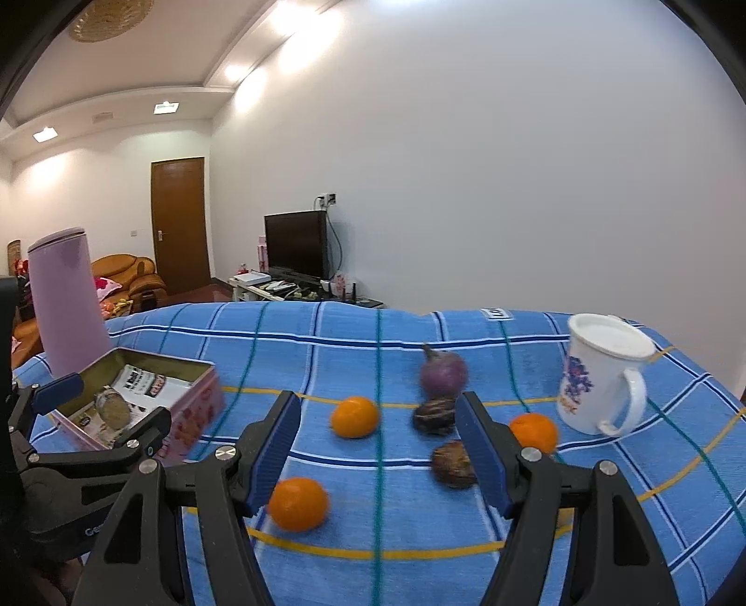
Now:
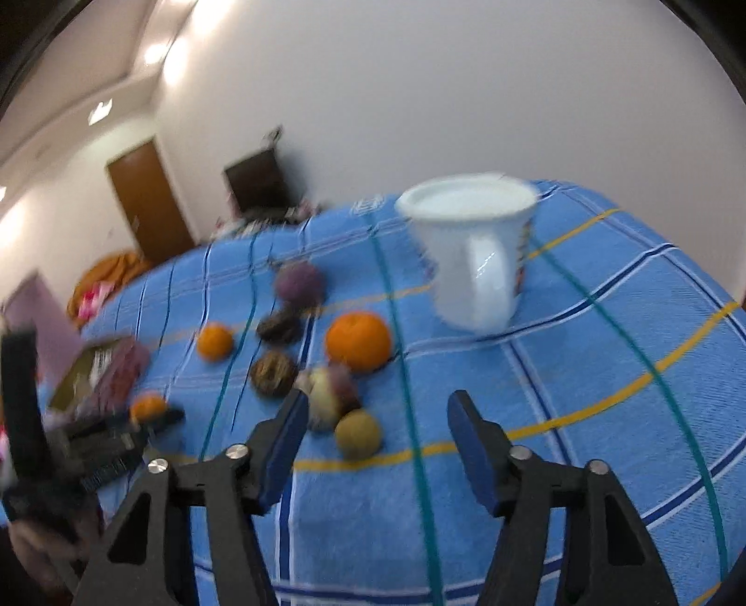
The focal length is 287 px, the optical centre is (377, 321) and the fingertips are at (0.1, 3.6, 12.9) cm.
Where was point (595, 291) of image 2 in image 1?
[664, 407]
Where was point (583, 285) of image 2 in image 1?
[656, 403]
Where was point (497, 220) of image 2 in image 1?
[642, 359]
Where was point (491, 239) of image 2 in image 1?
[637, 372]
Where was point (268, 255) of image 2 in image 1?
[399, 334]
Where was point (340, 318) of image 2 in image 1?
[522, 417]
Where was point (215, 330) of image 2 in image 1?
[360, 405]
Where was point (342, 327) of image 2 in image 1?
[530, 425]
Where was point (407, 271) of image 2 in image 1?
[529, 384]
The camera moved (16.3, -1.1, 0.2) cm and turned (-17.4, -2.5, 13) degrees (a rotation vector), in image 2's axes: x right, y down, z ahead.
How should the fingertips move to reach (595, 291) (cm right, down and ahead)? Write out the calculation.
In image 1: (664, 407)
Lens distortion: too large to triangulate
Depth ≈ 17.7 cm
Right of the camera ≈ 17.2 cm
Down from the camera ≈ -2.4 cm
From the fingertips = (right, down, depth) − fingertips = (17.2, -2.4, 17.7) − (0.1, 3.6, 12.9) = (17.1, -6.0, 4.8) cm
Between the fingers? no
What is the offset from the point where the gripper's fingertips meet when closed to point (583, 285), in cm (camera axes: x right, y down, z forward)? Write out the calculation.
In image 1: (656, 403)
Lens distortion: too large to triangulate
Depth ≈ 18.7 cm
Right of the camera ≈ 16.7 cm
Down from the camera ≈ -2.9 cm
From the fingertips = (right, down, depth) − fingertips = (16.7, -2.9, 18.7) − (0.1, 3.6, 12.9) = (16.6, -6.5, 5.8) cm
Between the fingers? no
